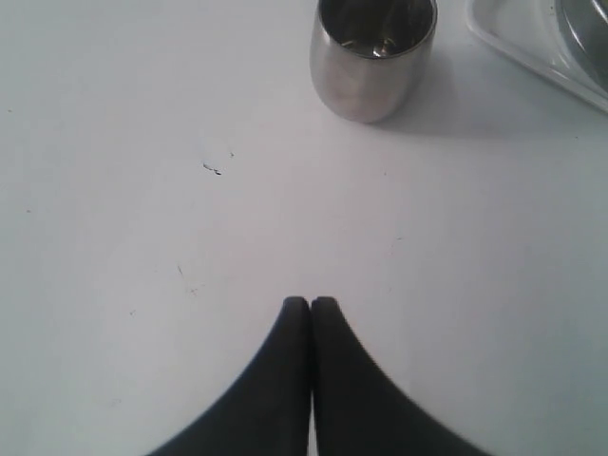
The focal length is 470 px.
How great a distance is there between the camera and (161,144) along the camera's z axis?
1.022 ft

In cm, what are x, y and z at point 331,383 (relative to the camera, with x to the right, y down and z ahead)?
(0.5, 2.9, 7.8)

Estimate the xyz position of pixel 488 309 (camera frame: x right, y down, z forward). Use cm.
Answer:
(10.8, 5.9, 27.3)

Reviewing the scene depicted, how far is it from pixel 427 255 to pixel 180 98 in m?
0.196

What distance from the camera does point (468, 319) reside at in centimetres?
27.0

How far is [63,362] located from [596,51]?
38.5 cm

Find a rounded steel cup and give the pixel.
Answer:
(372, 52)

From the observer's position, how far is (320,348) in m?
0.090

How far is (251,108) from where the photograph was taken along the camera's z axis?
0.324m

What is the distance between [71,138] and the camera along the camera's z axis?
312 mm

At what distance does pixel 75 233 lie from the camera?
28.6cm

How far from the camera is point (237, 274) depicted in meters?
0.278

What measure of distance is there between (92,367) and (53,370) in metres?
0.021

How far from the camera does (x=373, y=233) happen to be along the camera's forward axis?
0.952ft

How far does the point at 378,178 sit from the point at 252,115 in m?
0.097

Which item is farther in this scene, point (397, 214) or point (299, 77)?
point (299, 77)

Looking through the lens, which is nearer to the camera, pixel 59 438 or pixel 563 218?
pixel 59 438

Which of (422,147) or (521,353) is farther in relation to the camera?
(422,147)
